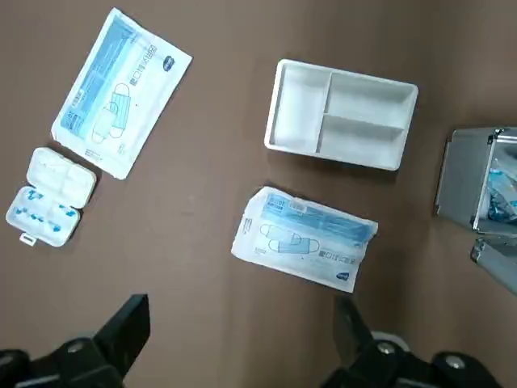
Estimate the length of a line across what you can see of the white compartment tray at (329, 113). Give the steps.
Real span ~ 23.5 cm
Opposite edges: (271, 102), (408, 128)
Span in the image = sqrt((408 - 271)**2 + (128 - 102)**2) = 139 px
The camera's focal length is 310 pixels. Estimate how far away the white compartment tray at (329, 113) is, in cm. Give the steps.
Depth = focal length * real span / span in the image = 310 * 23.5 / 139 = 52.4 cm
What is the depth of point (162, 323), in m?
0.61
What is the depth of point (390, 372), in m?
0.08
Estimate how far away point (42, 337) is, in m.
0.61
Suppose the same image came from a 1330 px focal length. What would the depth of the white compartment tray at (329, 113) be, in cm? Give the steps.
Depth = focal length * real span / span in the image = 1330 * 23.5 / 139 = 224.9 cm
